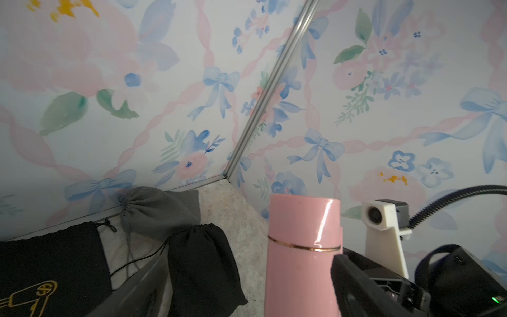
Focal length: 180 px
Are my fingertips within 800 mm of the grey drawstring pouch? Reply YES or NO.
YES
